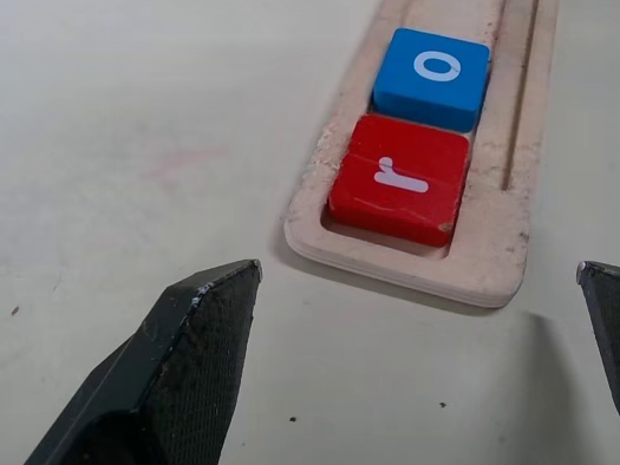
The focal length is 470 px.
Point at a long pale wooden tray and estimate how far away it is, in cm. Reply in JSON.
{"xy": [497, 2], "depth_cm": 17.3}
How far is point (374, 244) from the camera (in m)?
0.114
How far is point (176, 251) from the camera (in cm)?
11.8
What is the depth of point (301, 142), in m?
0.138
